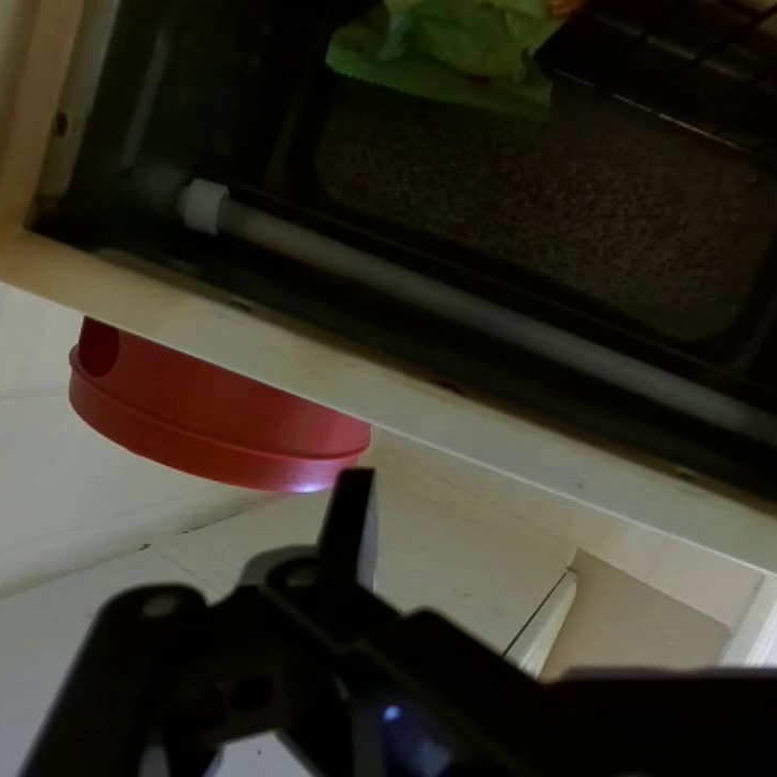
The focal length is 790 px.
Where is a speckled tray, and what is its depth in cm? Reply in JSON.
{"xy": [598, 198], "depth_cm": 39.9}
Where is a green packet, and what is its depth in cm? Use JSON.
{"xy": [445, 50], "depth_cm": 26.1}
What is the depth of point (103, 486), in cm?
56.3
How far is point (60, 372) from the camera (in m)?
0.48
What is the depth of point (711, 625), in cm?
86.5
